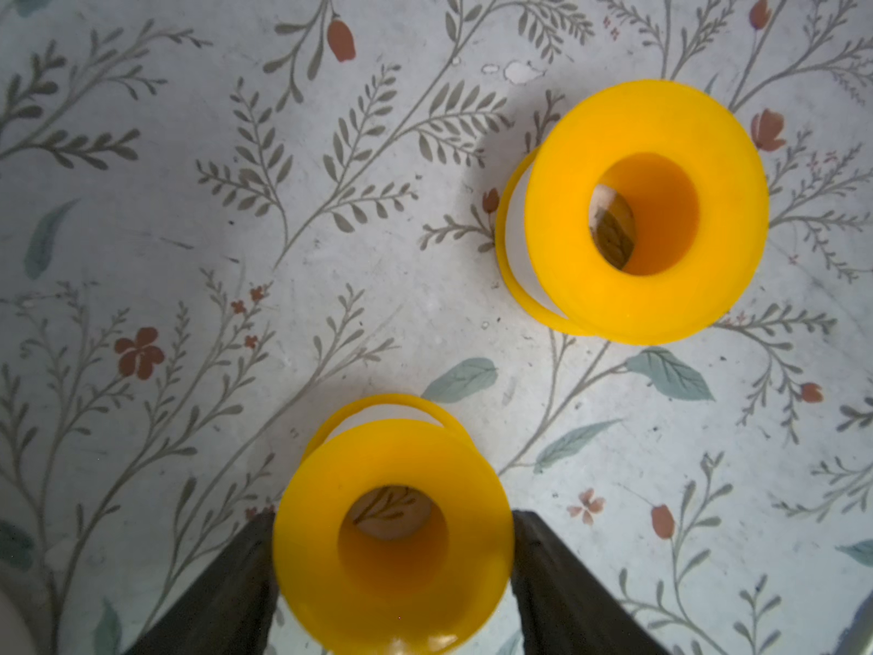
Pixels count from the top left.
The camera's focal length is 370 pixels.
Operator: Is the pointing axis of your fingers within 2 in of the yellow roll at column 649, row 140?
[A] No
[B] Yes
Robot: A
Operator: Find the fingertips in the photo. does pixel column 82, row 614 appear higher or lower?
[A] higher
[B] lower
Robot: B
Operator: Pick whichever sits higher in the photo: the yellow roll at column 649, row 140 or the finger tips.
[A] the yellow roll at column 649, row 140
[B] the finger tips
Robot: A
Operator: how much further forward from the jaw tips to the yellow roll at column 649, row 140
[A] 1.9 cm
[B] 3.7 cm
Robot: B
